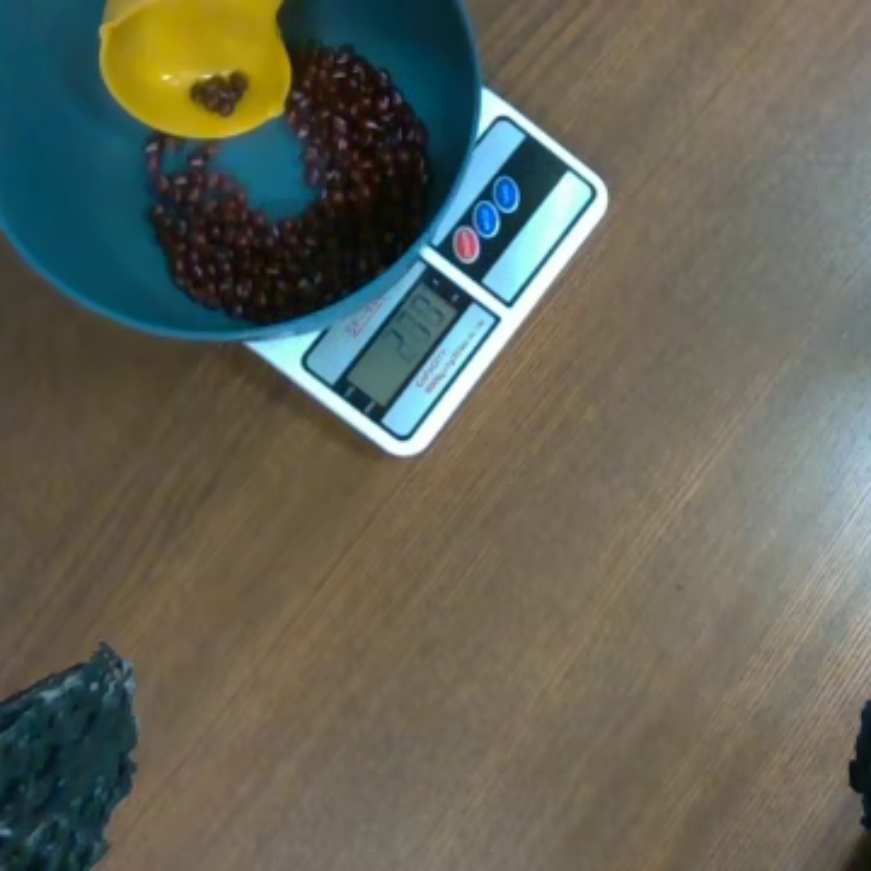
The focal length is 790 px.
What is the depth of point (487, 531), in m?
0.338
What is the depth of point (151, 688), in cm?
32.1
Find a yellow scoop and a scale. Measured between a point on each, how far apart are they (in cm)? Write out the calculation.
Yellow scoop: pixel (172, 39), depth ≈ 28.8 cm
Scale: pixel (393, 366), depth ≈ 32.9 cm
Gap across the image ≈ 14.0 cm
Depth gap = 32.9 - 28.8 = 4.1 cm
Total distance = √(gap across the image² + depth gap²) = √(14.0² + 4.1²) = 14.6 cm
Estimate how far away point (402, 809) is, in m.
0.320
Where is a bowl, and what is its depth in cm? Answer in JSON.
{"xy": [54, 141], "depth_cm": 28.7}
